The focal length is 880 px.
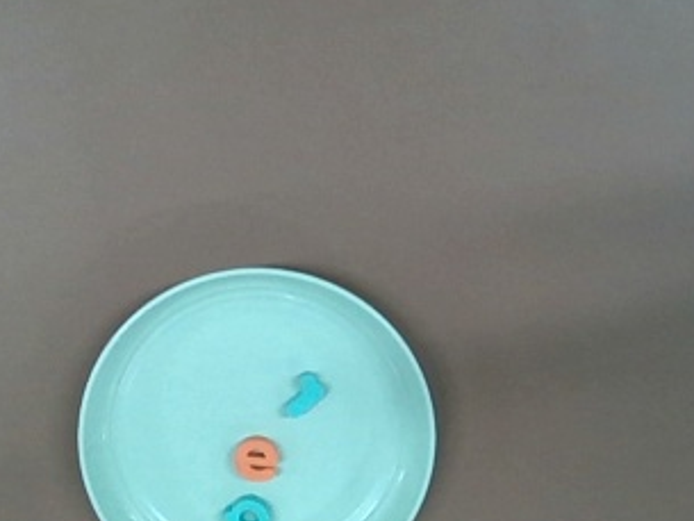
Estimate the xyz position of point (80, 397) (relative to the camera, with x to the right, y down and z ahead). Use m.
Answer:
(-0.154, 0.079, 0.497)

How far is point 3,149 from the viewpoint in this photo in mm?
472

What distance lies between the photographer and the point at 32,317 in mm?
487

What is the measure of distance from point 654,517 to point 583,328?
125mm

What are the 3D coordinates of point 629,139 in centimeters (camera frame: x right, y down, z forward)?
(15.5, -6.7, 50.2)

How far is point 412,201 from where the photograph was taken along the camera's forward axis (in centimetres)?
49.6

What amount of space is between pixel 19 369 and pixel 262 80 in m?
0.21

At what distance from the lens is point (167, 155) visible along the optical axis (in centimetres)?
48.1

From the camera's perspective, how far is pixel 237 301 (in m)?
0.49

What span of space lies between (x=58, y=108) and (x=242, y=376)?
0.18 m

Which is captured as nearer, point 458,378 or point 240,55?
point 240,55

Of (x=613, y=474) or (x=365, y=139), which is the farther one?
(x=613, y=474)

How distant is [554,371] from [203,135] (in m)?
0.24

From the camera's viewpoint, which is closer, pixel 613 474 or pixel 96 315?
pixel 96 315

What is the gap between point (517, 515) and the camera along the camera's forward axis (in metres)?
0.53

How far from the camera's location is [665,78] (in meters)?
0.50

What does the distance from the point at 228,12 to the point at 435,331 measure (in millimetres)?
211

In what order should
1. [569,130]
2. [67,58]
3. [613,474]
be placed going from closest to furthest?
[67,58] → [569,130] → [613,474]

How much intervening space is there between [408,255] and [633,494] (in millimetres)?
197

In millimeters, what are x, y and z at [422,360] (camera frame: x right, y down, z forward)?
(42, 57, 510)

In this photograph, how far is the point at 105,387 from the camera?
481 millimetres

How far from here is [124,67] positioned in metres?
0.47

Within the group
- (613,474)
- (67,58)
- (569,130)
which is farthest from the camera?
(613,474)
